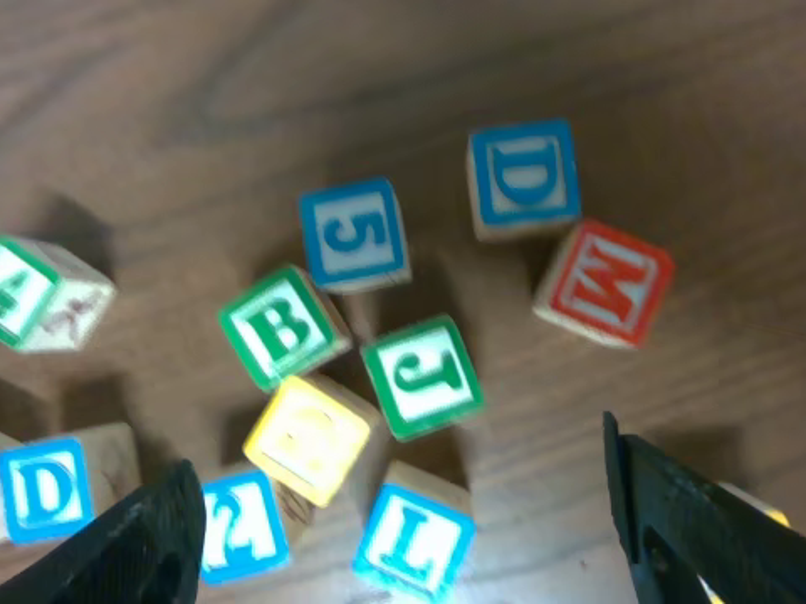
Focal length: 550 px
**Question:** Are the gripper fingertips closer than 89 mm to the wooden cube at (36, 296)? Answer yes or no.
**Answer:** No

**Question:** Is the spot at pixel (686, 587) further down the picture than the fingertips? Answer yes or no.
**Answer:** Yes.

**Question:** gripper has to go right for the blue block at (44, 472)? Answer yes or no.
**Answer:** No

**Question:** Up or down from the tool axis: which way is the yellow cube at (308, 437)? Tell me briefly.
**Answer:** Move the gripper down.

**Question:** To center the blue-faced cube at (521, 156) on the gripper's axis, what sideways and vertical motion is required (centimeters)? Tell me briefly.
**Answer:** Move the gripper 4.0 cm right and 4.1 cm up.

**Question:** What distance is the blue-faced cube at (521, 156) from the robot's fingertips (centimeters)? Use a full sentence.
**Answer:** The Euclidean distance from the gripper fingertips to the blue-faced cube at (521, 156) is 11.5 cm.

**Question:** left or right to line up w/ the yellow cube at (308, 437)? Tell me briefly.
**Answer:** The yellow cube at (308, 437) lies to the gripper's left.

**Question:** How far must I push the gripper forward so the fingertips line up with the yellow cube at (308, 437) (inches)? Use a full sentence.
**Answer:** Measured along the approach axis, the fingertips are short of the yellow cube at (308, 437) by 2.5 in.

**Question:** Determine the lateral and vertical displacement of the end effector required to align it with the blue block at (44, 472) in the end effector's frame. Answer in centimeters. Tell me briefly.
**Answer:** It's 11.4 cm left and 5.4 cm down.

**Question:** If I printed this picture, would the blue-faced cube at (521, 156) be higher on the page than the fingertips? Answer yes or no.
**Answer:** Yes.

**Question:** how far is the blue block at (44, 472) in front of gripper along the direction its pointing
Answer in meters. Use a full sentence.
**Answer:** In the gripper's forward direction, the gap from the tips to the blue block at (44, 472) measures 0.065 m.

